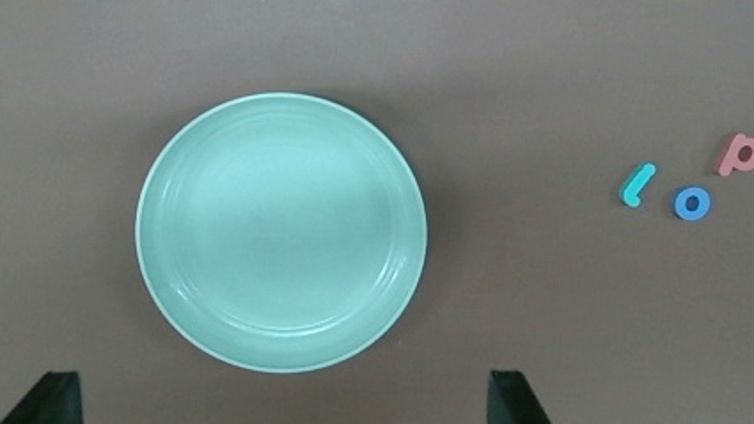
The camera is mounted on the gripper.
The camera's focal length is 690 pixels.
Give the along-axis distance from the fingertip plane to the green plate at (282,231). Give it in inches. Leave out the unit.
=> 12.7
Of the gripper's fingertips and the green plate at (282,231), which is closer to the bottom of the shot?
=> the gripper's fingertips
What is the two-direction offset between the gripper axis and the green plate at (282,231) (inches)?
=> left by 0.9, down by 1.6
